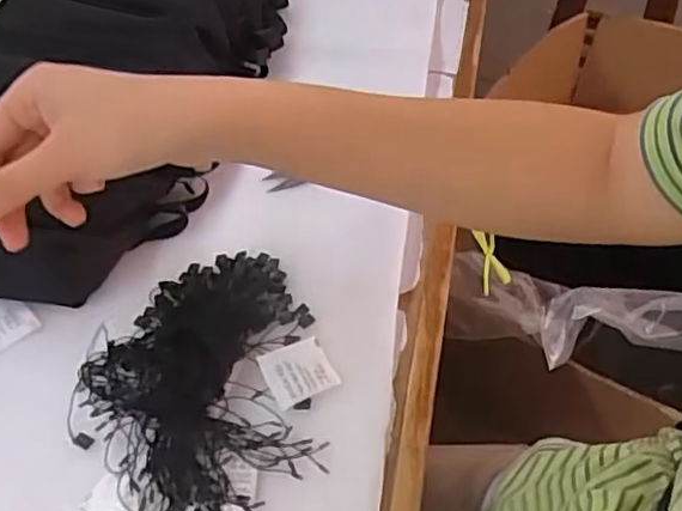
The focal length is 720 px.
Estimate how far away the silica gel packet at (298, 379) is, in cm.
45.2
